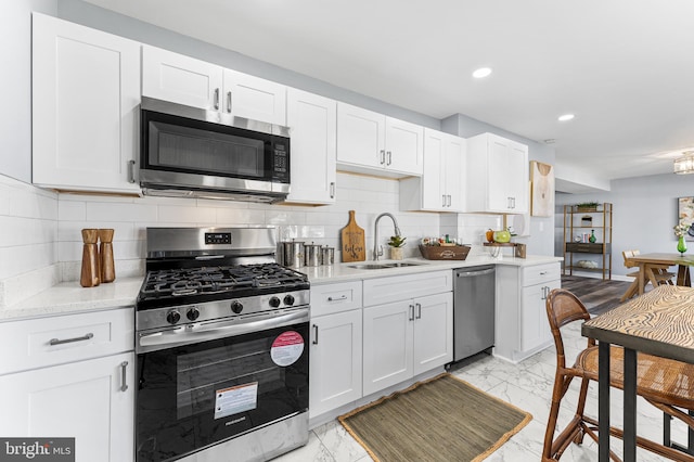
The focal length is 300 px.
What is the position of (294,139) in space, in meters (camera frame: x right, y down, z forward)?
(-0.37, -0.65, 2.12)

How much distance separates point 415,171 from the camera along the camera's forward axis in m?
2.84

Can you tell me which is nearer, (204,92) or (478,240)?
(204,92)

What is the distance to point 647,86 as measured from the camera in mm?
2820

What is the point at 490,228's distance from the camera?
12.4 feet

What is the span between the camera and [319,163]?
2.24 metres

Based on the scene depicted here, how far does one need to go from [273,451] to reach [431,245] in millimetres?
2108

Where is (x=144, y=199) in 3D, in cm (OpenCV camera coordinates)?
(-130, -21, 193)

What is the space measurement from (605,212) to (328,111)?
8.46m

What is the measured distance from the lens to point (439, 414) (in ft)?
6.64

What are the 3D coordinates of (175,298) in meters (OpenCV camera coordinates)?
(-0.76, 0.30, 1.33)

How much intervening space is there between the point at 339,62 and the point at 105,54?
1.54 m

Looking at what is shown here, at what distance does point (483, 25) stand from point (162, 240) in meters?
2.50

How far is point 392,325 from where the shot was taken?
220cm

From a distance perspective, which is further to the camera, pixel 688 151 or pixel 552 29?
pixel 688 151

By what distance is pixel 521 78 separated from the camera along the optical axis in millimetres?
2691

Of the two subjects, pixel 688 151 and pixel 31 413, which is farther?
pixel 688 151

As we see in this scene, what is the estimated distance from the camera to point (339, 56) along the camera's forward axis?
2.34 meters

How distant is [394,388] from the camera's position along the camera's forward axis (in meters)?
2.30

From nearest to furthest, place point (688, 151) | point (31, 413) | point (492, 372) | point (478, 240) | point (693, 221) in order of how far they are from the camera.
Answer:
point (31, 413) → point (492, 372) → point (478, 240) → point (688, 151) → point (693, 221)

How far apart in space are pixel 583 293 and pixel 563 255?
2705mm

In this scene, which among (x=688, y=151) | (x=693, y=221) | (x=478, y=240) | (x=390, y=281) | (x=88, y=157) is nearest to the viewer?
(x=88, y=157)

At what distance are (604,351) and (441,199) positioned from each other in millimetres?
2114
